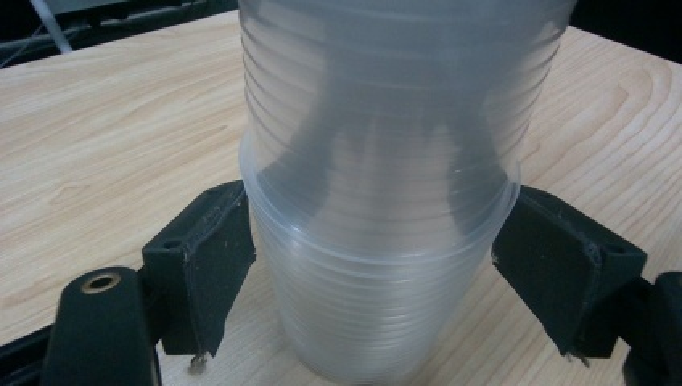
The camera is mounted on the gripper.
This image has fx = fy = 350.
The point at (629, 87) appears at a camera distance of 12.0 in.
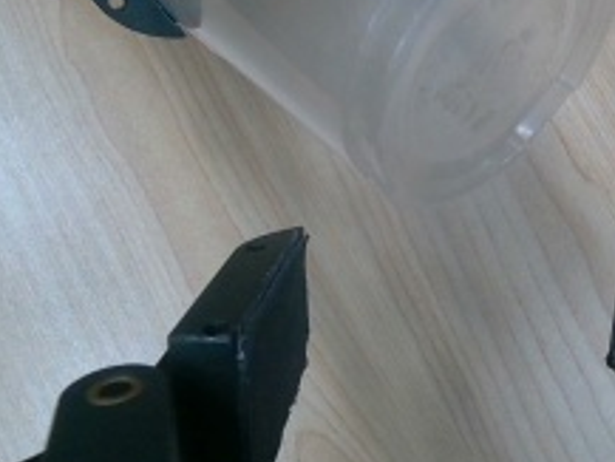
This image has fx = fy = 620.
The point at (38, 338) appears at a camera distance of 7.9 in.
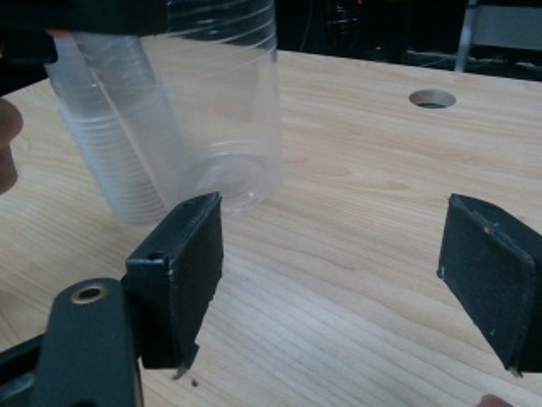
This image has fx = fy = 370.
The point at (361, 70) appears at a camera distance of 19.0 in.
